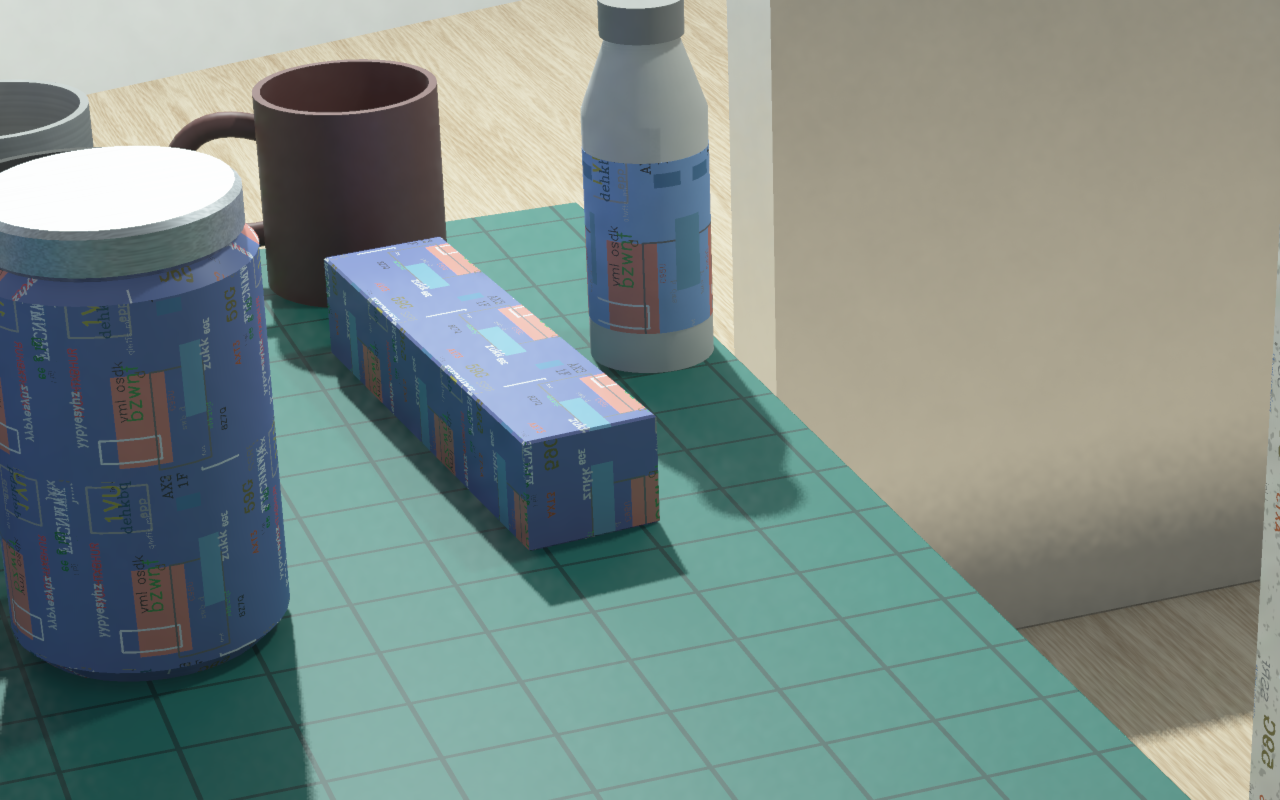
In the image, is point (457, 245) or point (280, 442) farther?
point (457, 245)

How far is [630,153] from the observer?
1.05 m

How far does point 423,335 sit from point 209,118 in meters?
0.18

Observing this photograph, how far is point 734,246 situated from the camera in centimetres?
237.6

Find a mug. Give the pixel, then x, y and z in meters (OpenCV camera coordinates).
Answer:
(337, 164), at (-0.112, -0.087, 1.126)

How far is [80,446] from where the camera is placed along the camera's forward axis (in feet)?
2.77

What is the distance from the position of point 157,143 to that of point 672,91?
278.0cm

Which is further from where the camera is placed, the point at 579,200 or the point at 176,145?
the point at 579,200

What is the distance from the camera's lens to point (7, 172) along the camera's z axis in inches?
34.38

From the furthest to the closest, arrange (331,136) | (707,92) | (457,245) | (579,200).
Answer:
(707,92), (579,200), (457,245), (331,136)

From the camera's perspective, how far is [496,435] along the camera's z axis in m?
0.96

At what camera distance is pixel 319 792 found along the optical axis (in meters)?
0.82

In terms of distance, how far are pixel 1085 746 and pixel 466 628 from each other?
191 mm

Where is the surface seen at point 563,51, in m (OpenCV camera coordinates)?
(-0.102, -0.465, 4.056)

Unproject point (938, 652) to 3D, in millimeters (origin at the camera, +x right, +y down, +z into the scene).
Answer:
(87, 73, 882)

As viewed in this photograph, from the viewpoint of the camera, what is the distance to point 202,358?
2.776 ft

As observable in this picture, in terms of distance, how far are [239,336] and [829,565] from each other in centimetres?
20.1

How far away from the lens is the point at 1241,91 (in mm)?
2380

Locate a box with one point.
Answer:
(494, 393)
